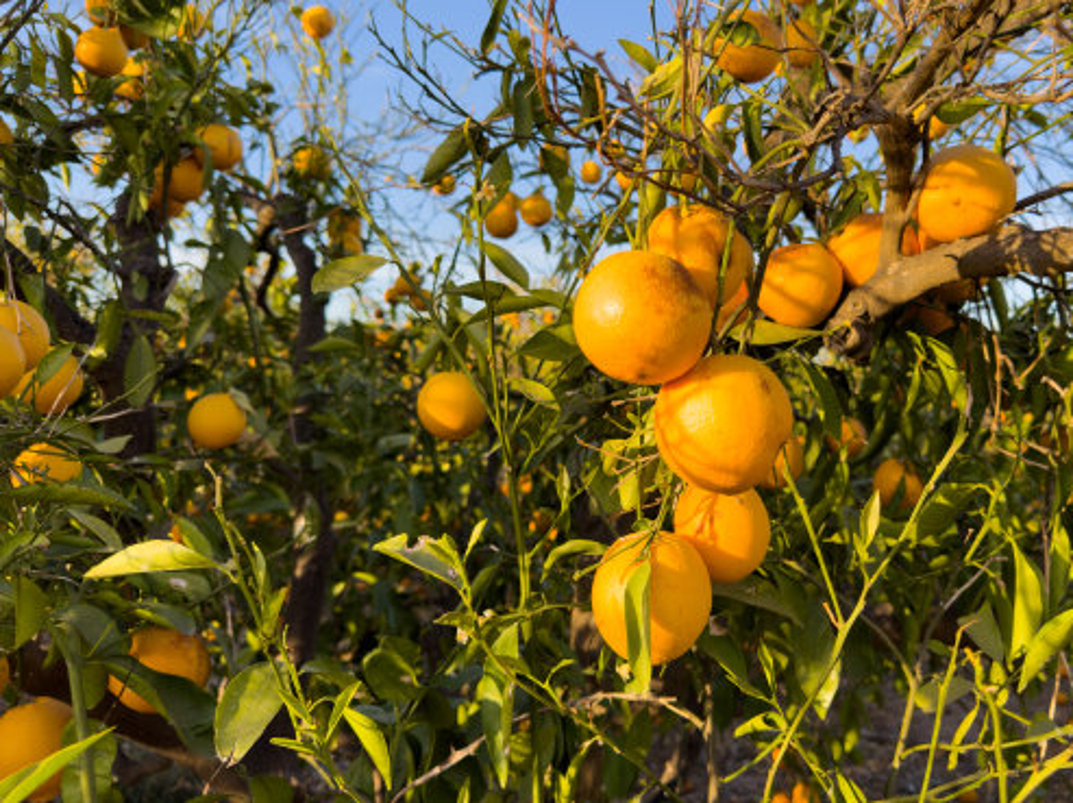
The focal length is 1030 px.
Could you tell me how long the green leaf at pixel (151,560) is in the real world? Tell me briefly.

Approximately 7.8 cm.

